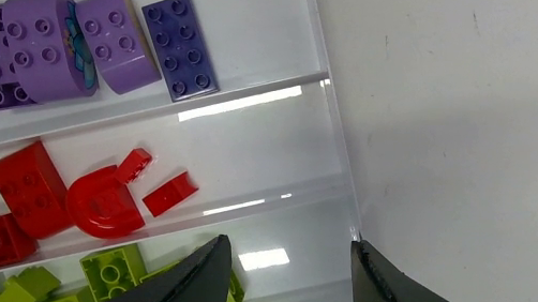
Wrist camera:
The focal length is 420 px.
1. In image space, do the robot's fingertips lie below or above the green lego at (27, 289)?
Above.
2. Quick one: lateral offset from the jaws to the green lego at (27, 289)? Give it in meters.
Left by 0.185 m.
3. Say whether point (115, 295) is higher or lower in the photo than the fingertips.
Lower.
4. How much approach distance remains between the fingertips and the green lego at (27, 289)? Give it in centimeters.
4.8 cm.
